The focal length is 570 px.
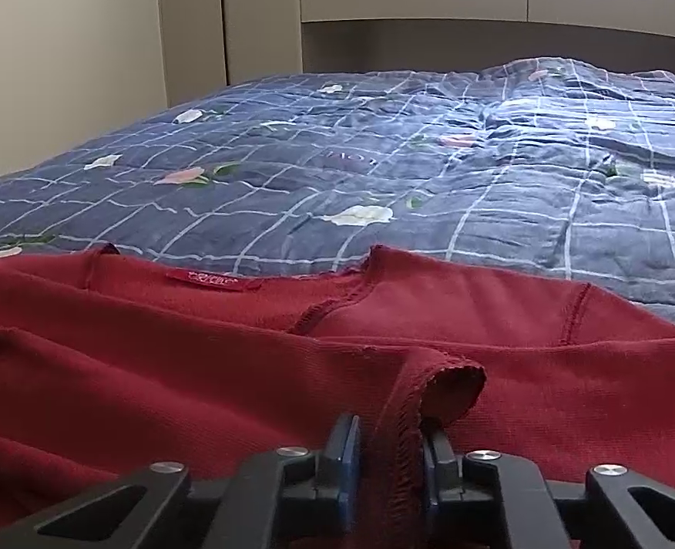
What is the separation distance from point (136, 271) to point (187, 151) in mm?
359

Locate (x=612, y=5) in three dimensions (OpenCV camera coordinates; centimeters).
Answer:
(74.0, -75.3, 134.1)

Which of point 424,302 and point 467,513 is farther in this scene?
point 424,302

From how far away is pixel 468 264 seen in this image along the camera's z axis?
0.309 m

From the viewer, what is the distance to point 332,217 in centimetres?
41.7

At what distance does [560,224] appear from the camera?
35.4cm

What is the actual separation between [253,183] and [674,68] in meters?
1.518

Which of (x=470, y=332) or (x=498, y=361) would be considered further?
(x=470, y=332)

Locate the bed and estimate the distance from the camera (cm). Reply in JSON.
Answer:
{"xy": [535, 163], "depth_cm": 48.2}

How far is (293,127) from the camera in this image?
2.346ft

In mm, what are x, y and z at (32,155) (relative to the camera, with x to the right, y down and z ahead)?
(-868, -338, 1452)

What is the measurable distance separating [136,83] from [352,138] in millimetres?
1429

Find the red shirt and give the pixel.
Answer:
(152, 378)

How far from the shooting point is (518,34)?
63.29 inches

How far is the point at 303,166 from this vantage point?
554 millimetres

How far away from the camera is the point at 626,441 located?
154 mm

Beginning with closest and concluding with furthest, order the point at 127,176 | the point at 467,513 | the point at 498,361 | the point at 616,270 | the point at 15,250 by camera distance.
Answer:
the point at 467,513 → the point at 498,361 → the point at 616,270 → the point at 15,250 → the point at 127,176

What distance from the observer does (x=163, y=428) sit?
16.9cm

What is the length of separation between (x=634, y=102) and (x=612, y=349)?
72.0cm
